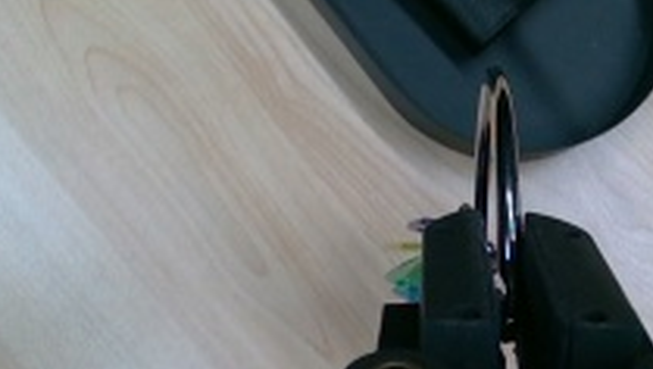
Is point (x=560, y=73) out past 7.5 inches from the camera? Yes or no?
yes
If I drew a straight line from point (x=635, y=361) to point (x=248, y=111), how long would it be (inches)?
10.6
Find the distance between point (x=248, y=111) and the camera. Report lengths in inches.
12.8
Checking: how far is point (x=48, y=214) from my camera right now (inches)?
12.6
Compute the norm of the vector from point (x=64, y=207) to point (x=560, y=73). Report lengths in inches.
9.3
